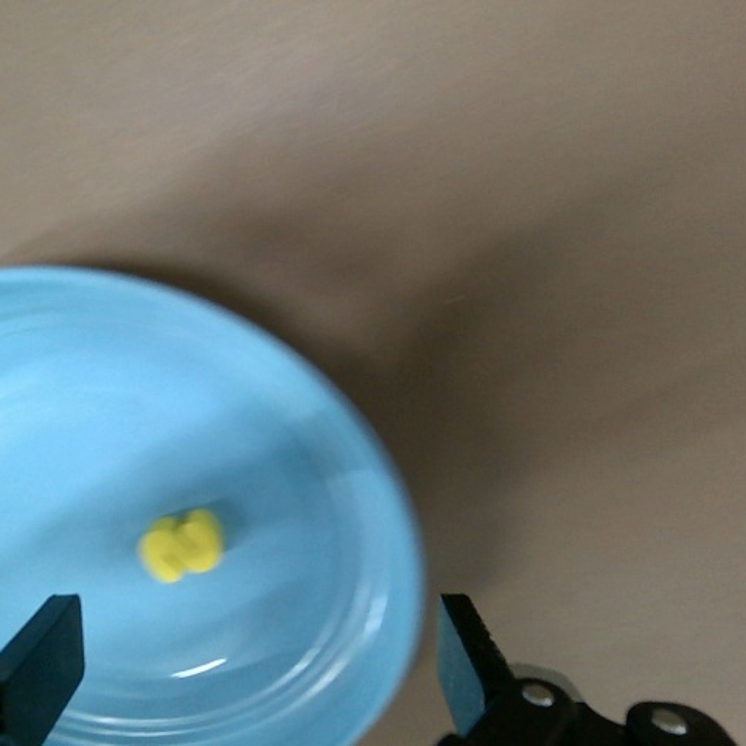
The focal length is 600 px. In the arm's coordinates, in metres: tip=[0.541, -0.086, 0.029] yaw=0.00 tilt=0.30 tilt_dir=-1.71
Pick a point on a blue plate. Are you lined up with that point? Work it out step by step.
Blue plate: at (3, 423)
Where the gripper would land: (271, 540)
Error right in the image ≈ -0.080 m
Error up in the image ≈ 0.041 m
Image right, in the arm's axes = (cos(yaw), sin(yaw)) = (cos(0.00), sin(0.00)) = (1.000, 0.000)
Image up, in the arm's axes = (-sin(yaw), cos(yaw)) = (0.000, 1.000)
Move = error right * image right + error up * image up = -0.080 * (1.000, 0.000) + 0.041 * (0.000, 1.000) = (-0.080, 0.041) m
Target = tip + move = (0.541, -0.086) + (-0.080, 0.041) = (0.461, -0.045) m
Length of the move = sqrt((-0.080)^2 + 0.041^2) = 0.090 m
Lined up (within 0.02 m)? 0.090 >= 0.02, so no
